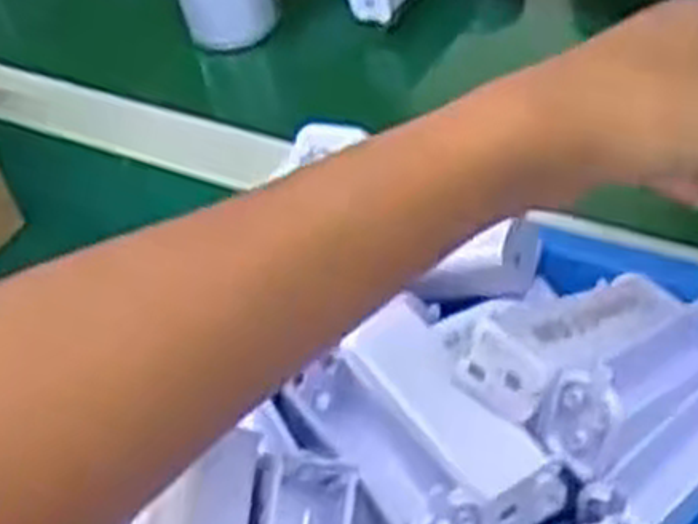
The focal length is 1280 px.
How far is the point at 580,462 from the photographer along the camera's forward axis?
423 millimetres

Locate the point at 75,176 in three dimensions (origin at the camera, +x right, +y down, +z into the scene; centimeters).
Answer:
(-16.3, -5.3, 80.7)

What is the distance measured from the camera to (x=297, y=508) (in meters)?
0.405

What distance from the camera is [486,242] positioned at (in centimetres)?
49.1

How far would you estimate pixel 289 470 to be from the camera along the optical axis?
0.406 meters

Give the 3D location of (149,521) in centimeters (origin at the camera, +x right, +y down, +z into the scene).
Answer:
(-5.9, 7.8, 40.1)

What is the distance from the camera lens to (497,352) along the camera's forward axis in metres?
0.429

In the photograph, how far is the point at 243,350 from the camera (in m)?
0.355

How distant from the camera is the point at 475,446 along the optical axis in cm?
42.7

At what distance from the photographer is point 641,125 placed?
0.390 m

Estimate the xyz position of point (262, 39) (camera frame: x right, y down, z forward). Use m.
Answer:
(-0.052, -0.137, 0.794)

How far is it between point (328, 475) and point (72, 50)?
0.674 m

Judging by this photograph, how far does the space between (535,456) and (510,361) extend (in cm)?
3.2

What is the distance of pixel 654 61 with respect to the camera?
0.391 meters
